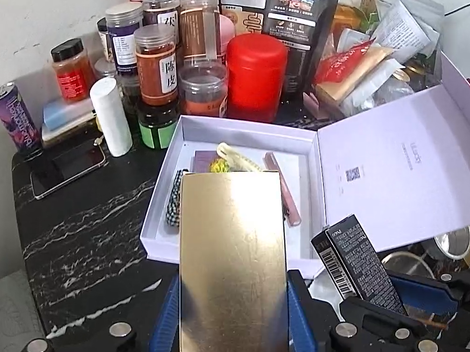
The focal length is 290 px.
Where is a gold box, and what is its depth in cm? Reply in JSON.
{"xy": [232, 244], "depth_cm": 11.4}
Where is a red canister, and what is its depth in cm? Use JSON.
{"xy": [255, 57], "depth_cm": 39.4}
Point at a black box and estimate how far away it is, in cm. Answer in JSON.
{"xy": [348, 256], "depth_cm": 14.2}
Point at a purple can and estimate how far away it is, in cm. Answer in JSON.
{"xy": [7, 101], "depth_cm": 35.6}
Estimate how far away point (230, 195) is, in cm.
12.1
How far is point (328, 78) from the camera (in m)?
0.47
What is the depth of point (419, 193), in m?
0.27
